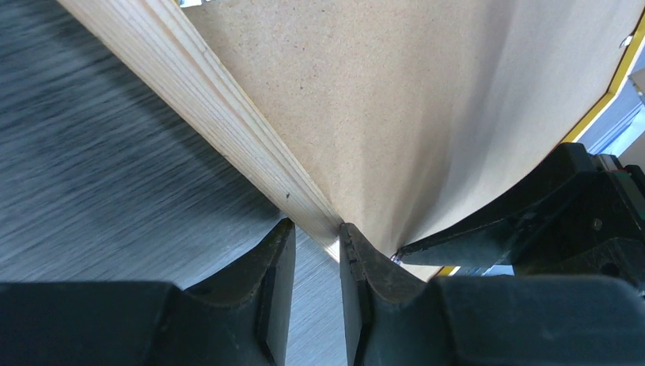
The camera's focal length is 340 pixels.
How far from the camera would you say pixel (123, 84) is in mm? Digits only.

84

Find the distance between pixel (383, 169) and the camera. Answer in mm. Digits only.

176

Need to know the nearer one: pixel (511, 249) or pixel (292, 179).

pixel (292, 179)

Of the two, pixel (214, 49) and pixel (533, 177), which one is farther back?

pixel (533, 177)

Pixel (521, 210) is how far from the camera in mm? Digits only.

182

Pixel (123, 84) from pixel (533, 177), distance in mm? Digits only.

190

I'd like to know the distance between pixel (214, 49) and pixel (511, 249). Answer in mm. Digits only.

202

